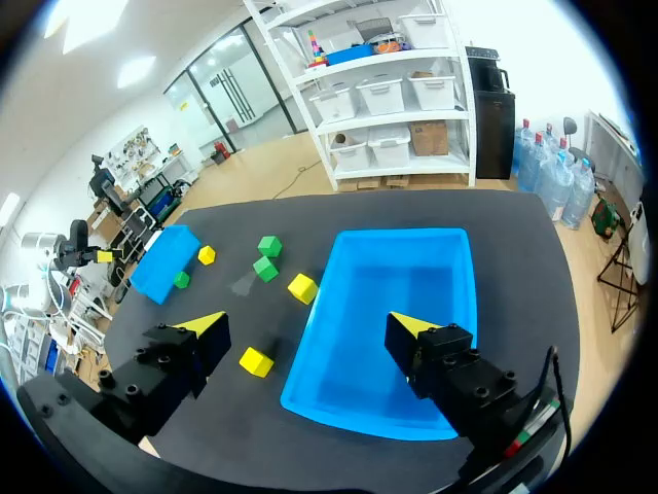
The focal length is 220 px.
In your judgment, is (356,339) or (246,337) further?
(246,337)

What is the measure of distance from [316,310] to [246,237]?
340mm

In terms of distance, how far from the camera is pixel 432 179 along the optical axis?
1.433 meters

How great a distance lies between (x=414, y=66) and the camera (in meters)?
1.105

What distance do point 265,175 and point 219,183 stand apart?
109.9 cm

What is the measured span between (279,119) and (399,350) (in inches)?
153.22

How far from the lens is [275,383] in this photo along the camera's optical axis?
0.815ft

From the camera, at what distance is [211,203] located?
274.8 centimetres

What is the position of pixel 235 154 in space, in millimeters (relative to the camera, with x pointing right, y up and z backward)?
(-1662, 1776, -4041)

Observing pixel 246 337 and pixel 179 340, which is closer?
pixel 179 340

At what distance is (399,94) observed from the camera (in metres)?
1.029

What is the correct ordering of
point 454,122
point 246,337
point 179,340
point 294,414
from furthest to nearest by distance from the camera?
point 454,122 > point 246,337 > point 294,414 > point 179,340

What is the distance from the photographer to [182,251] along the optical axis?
0.506 metres

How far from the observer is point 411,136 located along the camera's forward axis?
134.0 cm

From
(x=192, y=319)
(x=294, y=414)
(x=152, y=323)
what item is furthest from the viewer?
(x=152, y=323)

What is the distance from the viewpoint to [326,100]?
1241 mm

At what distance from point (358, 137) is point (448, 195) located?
4.120ft

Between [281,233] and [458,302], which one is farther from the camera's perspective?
[281,233]

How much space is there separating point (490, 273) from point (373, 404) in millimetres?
233

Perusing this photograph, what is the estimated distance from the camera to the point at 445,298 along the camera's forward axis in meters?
0.236

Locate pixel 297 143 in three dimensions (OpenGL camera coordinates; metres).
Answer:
(-0.275, 1.430, -2.974)

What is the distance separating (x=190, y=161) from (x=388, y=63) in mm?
4641

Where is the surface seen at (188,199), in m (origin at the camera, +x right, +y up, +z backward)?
(-2.319, 0.756, -3.419)
